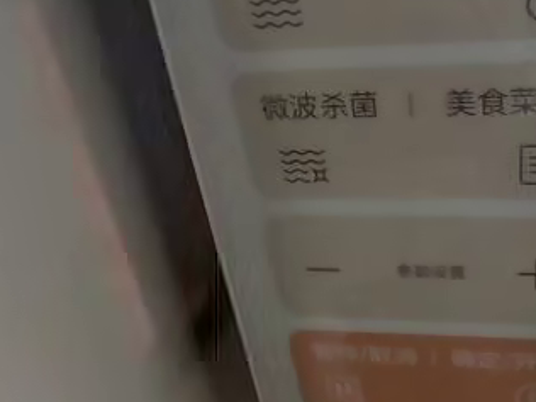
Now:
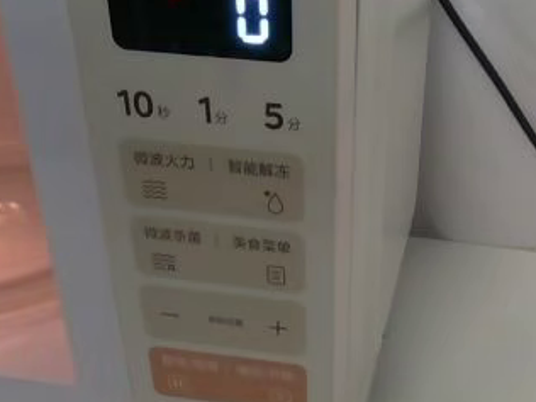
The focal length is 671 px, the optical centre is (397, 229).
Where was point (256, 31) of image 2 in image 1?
out of view
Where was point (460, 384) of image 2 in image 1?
out of view
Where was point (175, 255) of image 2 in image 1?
[326, 149]
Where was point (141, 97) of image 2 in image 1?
out of view
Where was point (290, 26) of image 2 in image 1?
out of view
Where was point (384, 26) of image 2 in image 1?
out of view
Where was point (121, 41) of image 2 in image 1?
out of view
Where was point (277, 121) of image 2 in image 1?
out of view
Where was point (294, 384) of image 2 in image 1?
out of view
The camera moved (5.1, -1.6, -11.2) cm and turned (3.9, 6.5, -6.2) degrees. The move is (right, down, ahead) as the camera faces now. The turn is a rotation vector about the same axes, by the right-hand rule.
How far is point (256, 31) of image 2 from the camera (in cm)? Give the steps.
Match in image 1: out of view, so can't triangulate
Depth by eye ≈ 18.4 cm
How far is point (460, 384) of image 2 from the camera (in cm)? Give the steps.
Match in image 1: out of view, so can't triangulate
Depth by eye ≈ 38.8 cm
